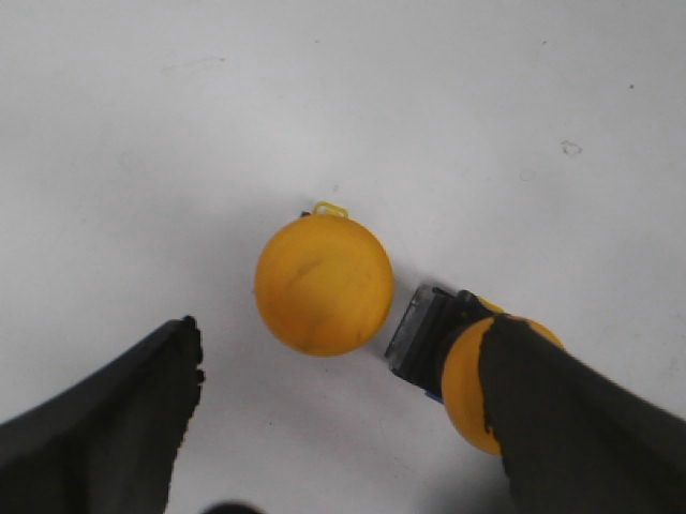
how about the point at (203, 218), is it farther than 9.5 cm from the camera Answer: yes
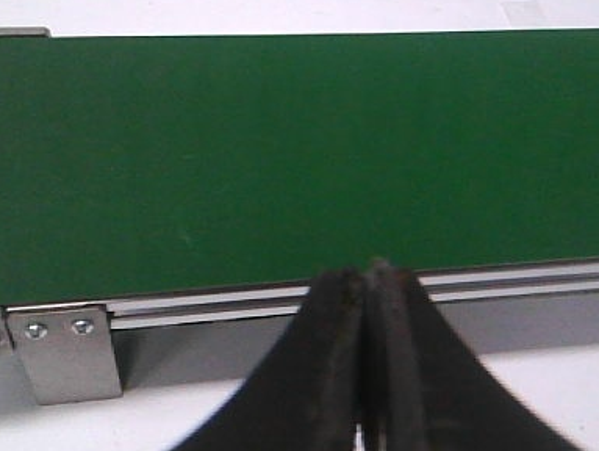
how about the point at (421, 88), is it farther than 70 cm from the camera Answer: no
